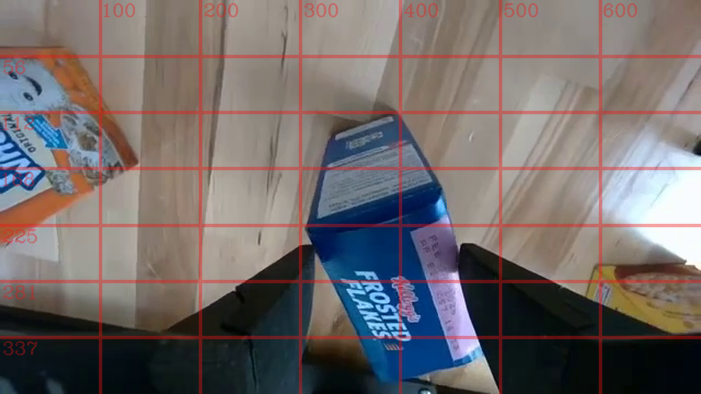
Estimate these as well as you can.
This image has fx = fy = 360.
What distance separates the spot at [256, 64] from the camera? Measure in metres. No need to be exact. 0.20
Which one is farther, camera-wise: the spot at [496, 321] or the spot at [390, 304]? spot at [390, 304]
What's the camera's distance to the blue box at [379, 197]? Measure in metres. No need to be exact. 0.10
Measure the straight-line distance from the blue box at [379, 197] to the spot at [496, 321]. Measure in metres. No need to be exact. 0.04
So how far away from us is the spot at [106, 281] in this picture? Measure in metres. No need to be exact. 0.26
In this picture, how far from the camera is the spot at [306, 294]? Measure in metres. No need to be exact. 0.09
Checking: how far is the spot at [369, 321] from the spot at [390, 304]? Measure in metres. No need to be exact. 0.01
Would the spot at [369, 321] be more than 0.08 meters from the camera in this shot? Yes.
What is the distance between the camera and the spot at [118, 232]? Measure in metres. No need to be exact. 0.25
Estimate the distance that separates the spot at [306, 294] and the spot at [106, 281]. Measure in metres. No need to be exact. 0.24
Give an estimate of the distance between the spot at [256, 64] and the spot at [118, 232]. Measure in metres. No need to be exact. 0.15
